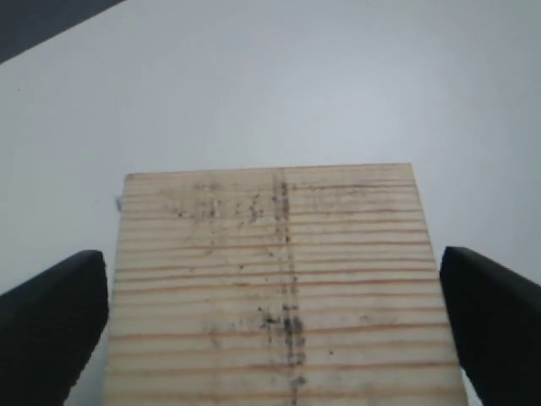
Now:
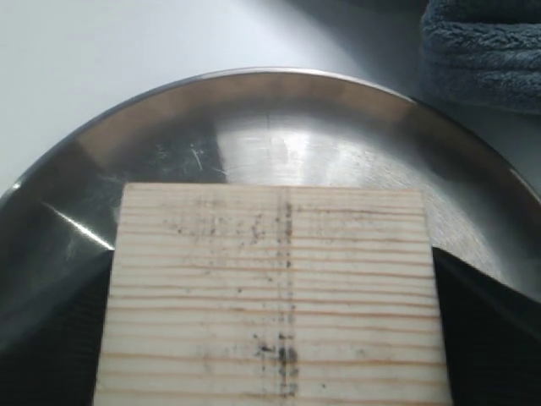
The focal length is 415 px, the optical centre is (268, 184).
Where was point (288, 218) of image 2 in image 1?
moved
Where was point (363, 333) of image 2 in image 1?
moved
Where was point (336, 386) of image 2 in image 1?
moved
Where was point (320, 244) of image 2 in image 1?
moved
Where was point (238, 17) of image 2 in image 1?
out of view
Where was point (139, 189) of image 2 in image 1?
moved
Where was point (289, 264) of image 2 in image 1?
moved
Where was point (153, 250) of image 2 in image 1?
moved
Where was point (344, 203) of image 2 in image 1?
moved
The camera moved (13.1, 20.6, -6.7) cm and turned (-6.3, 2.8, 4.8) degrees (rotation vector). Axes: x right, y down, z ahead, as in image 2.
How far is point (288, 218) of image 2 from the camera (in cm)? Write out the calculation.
Match in image 1: it moved, so can't triangulate
Depth by eye ≈ 10.3 cm
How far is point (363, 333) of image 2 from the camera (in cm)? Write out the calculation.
Match in image 1: it moved, so can't triangulate
Depth by eye ≈ 9.3 cm
